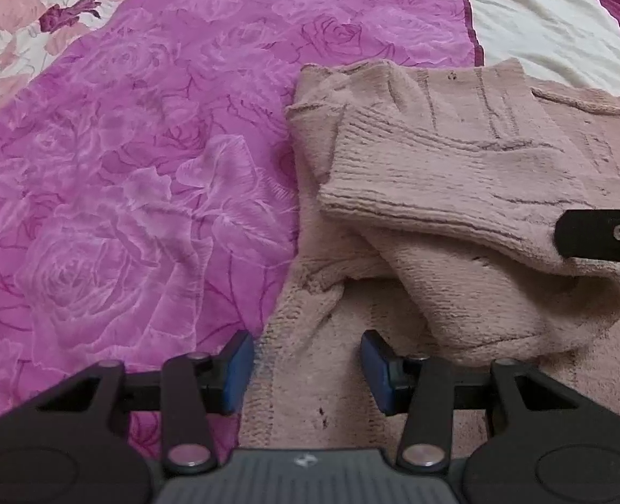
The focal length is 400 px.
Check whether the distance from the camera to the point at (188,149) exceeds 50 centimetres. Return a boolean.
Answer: false
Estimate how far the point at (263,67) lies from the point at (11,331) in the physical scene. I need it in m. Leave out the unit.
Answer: 0.246
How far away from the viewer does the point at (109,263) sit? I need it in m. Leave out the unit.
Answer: 0.182
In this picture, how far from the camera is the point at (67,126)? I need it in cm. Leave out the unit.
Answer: 25.4
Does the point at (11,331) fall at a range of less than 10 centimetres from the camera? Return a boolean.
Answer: false
